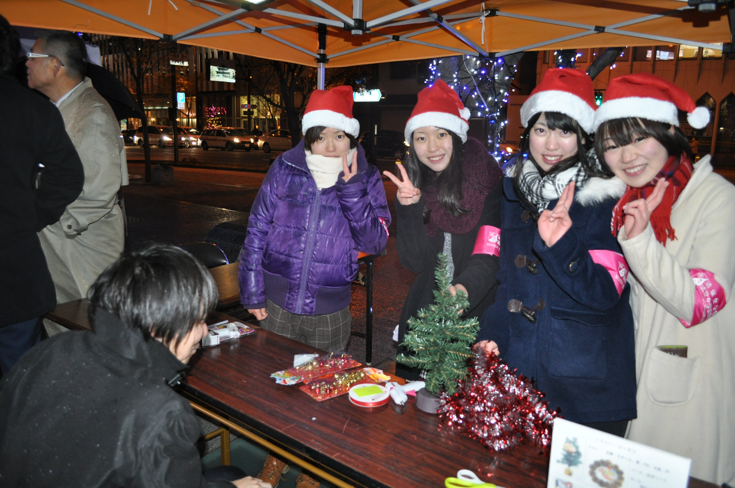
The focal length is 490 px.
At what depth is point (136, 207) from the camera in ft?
37.7

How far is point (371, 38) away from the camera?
189 inches

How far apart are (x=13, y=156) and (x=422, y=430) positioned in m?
2.38

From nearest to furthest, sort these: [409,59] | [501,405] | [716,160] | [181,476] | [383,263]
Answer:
1. [181,476]
2. [501,405]
3. [409,59]
4. [383,263]
5. [716,160]

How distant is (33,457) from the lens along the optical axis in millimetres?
1245

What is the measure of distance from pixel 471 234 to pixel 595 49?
33801 mm

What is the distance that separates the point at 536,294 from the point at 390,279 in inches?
188

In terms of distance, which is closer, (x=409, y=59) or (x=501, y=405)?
(x=501, y=405)

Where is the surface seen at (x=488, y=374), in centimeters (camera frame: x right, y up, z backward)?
(42, -45, -169)

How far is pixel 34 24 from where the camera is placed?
13.3 ft

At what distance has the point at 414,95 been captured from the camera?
3120 centimetres

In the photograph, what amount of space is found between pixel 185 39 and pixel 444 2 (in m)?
2.64

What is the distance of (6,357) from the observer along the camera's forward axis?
259cm

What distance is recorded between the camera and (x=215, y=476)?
188 centimetres

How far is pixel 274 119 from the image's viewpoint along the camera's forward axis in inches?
1549

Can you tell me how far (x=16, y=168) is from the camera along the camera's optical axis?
249 centimetres

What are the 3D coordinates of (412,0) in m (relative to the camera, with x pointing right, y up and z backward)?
(0.33, 1.78, -3.58)

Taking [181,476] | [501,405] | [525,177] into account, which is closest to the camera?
[181,476]

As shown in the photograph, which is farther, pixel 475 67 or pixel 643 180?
pixel 475 67

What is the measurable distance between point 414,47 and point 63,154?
3.44 meters

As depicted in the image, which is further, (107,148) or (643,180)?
(107,148)

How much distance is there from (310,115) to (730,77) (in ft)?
108

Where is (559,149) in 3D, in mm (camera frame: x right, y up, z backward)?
(758, 371, -1929)
